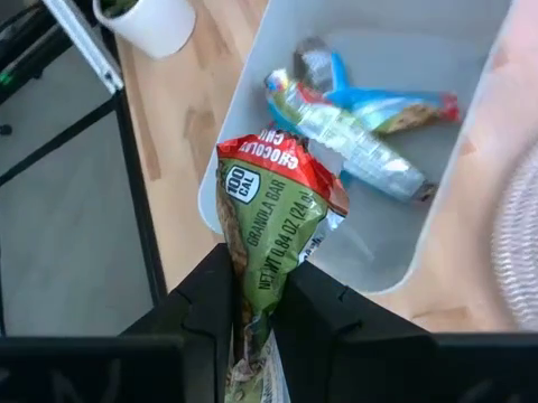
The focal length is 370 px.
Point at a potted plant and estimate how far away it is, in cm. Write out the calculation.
Location: (152, 22)
Edge pixels: (111, 29), (192, 29)
Size in the image = 192 − 111 = 81 px
Real size ≈ 8.2 cm
Depth = focal length × real size ÷ size in the image = 370 × 8.2 ÷ 81 = 37.5 cm
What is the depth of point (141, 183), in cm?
38.7
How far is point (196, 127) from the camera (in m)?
0.36
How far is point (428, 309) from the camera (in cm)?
24.3
